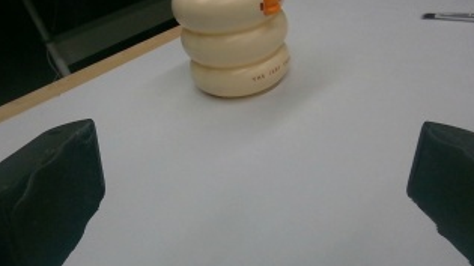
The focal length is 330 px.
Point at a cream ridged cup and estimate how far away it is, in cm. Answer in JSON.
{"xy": [227, 0], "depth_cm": 25.9}
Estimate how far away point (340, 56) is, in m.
0.350
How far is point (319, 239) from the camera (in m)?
0.189
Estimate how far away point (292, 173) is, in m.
0.232
